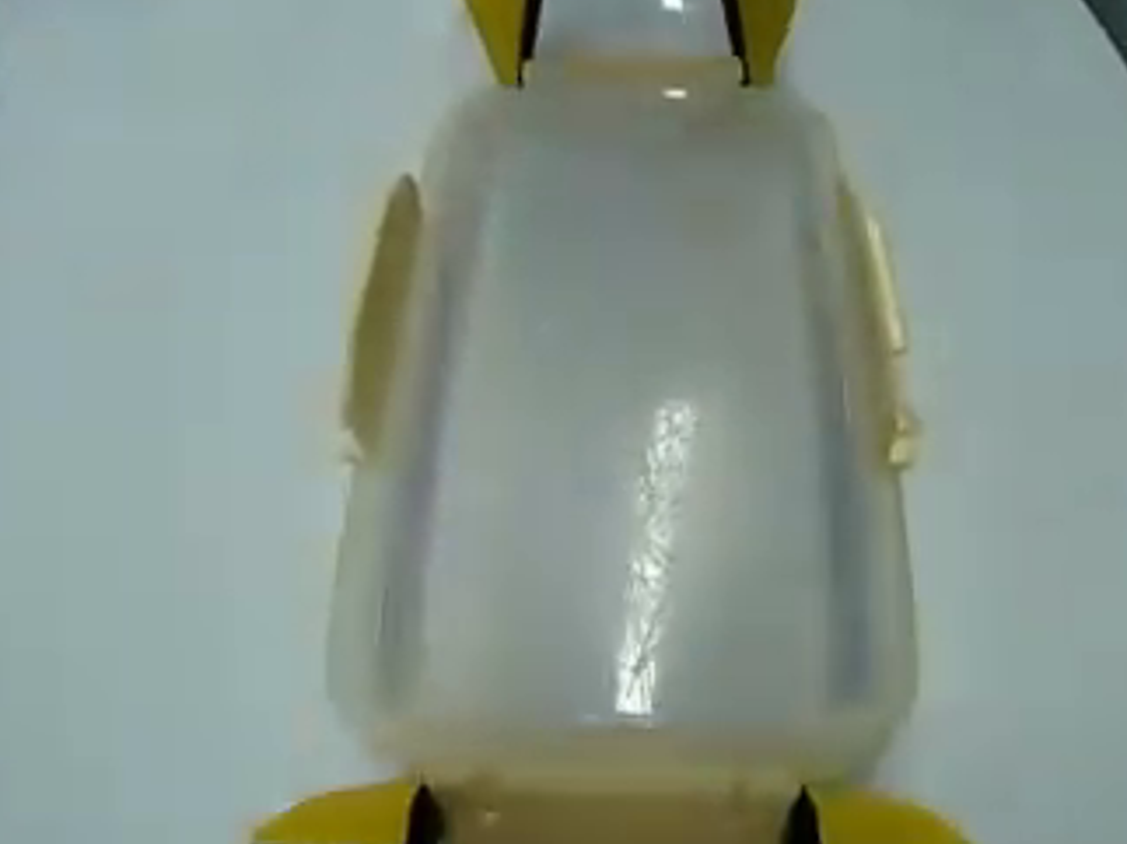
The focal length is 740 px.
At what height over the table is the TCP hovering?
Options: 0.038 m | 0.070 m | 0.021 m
0.021 m
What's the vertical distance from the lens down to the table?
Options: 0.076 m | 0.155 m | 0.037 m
0.155 m
